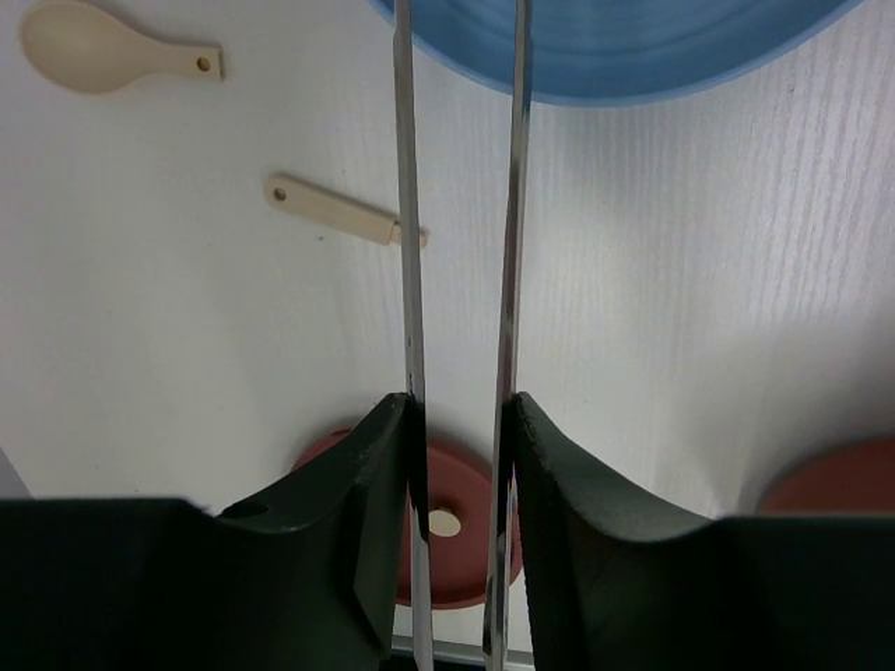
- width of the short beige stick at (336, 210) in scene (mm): 16
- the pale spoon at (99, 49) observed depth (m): 0.21
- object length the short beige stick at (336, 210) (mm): 62
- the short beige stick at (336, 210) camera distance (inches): 9
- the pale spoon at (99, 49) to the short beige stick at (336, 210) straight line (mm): 109
